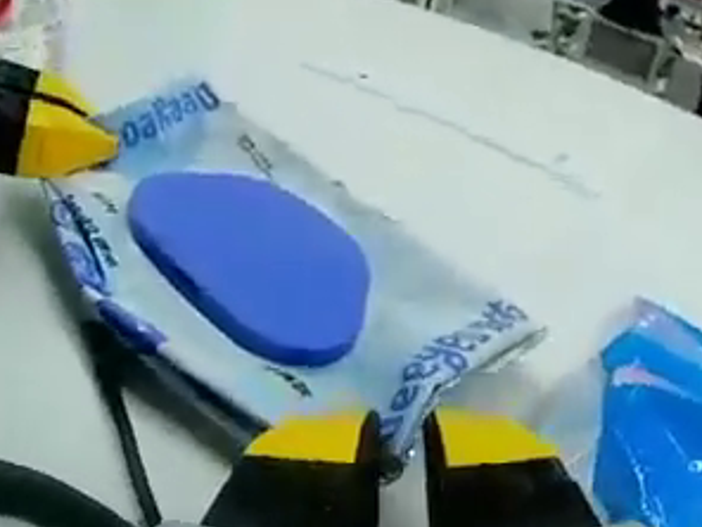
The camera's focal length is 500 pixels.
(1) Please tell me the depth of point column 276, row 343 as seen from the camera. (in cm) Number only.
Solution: 16
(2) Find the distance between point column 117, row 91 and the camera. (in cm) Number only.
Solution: 34
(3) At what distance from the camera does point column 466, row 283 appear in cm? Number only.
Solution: 20
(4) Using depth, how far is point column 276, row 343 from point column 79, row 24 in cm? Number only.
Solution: 53
